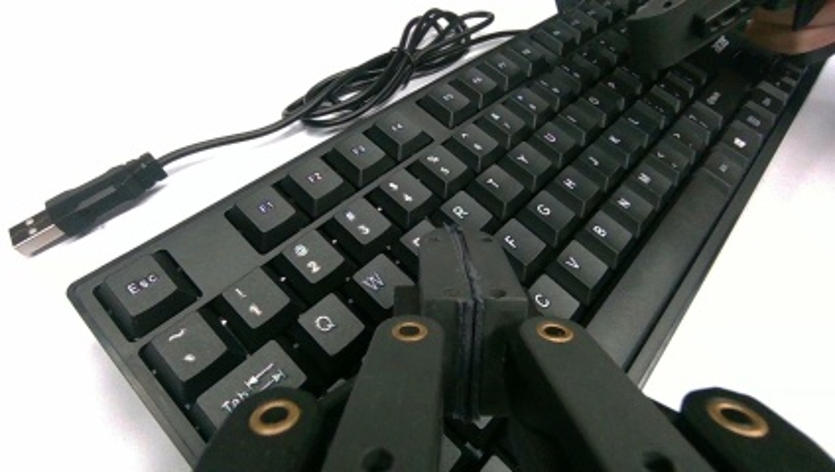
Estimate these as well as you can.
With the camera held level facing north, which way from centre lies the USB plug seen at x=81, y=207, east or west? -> West
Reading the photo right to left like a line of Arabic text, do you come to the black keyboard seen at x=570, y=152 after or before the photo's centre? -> Before
